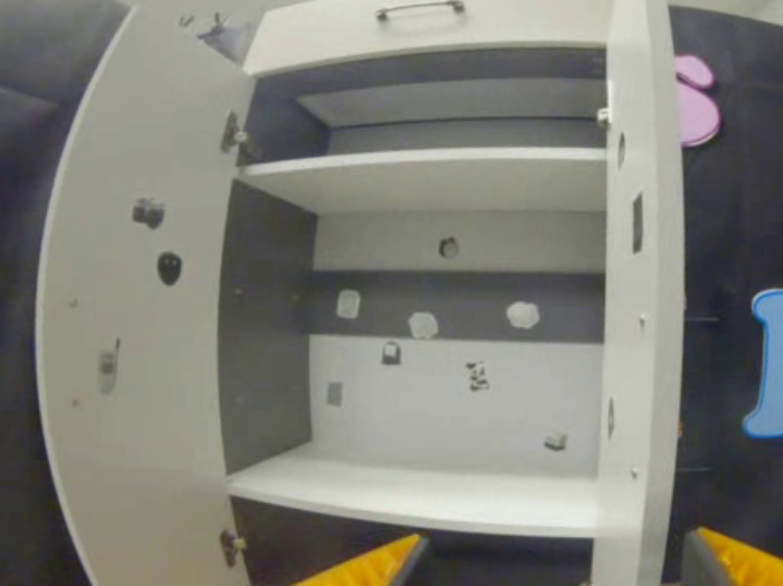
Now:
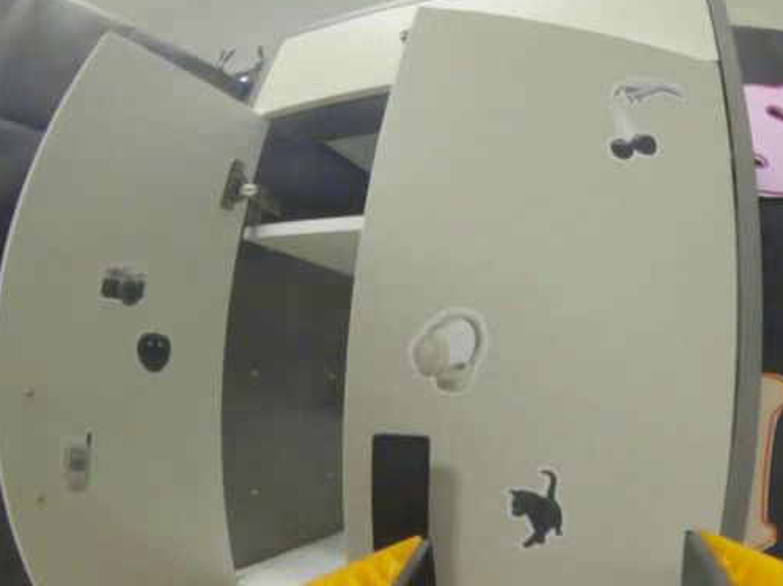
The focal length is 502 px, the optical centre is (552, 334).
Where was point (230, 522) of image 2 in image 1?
[223, 430]
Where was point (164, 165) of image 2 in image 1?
[181, 114]
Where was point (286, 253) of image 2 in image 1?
[262, 190]
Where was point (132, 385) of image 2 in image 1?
[152, 297]
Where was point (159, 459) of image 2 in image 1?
[172, 364]
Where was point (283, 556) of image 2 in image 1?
[265, 463]
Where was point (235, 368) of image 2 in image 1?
[226, 288]
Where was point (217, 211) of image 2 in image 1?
[218, 153]
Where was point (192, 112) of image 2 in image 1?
[202, 70]
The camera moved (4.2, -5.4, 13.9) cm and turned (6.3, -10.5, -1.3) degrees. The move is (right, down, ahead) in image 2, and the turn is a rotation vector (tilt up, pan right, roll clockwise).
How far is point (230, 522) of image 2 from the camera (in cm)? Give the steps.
Match in image 1: (223, 430)
Lens distortion: too large to triangulate
Depth by eye ≈ 45.3 cm
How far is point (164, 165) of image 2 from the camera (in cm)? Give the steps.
Match in image 1: (181, 114)
Lens distortion: too large to triangulate
Depth by eye ≈ 33.4 cm
